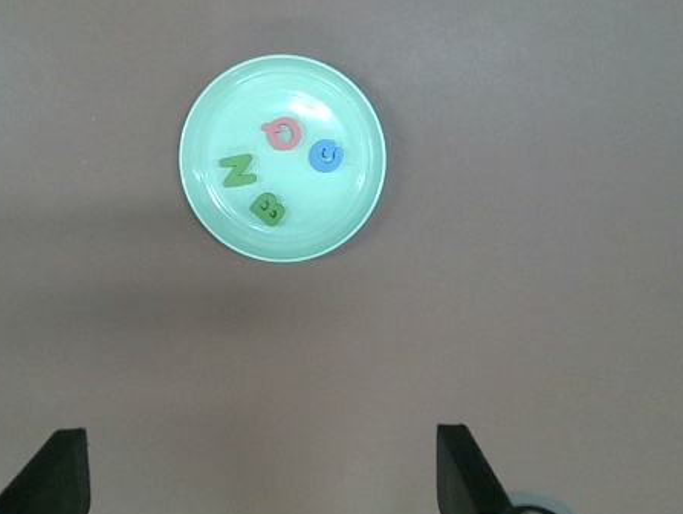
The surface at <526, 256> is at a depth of 61 centimetres.
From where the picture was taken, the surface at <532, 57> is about 57 centimetres away.
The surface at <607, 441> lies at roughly 66 centimetres from the camera.
